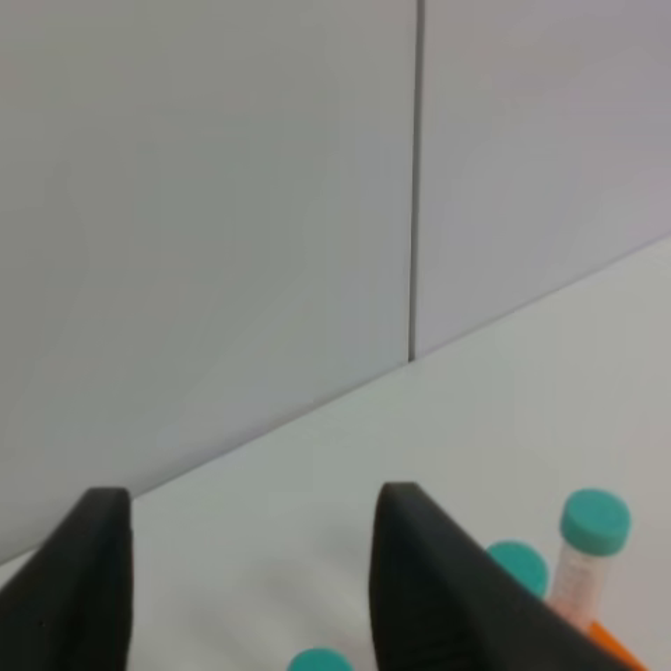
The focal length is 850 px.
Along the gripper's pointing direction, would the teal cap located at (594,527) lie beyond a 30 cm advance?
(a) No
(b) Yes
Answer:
(a) No
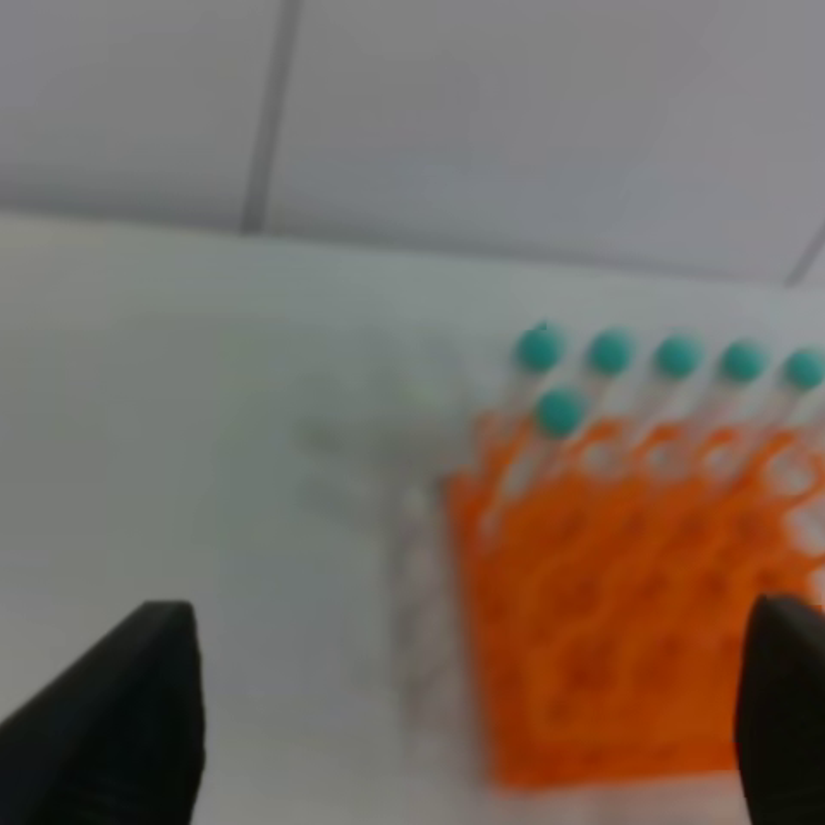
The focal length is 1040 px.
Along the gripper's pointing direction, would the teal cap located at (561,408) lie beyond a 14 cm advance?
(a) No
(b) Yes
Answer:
(b) Yes
